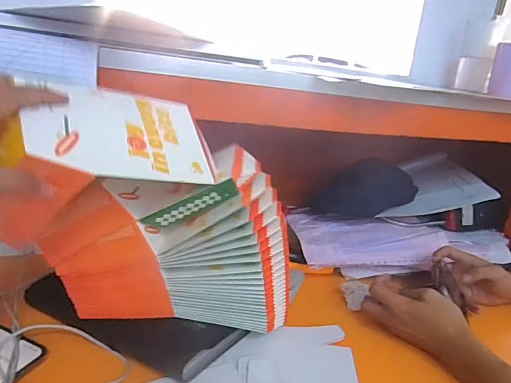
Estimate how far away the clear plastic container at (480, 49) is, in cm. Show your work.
Opposite edges: (498, 15), (474, 92)
True size ≈ 17.3 cm
Apparent size = √((498 − 474)² + (92 − 15)²) = 81 px
Focal length ≈ 400 px
Depth = focal length × true size ÷ apparent size = 400 × 17.3 ÷ 81 = 85.4 cm
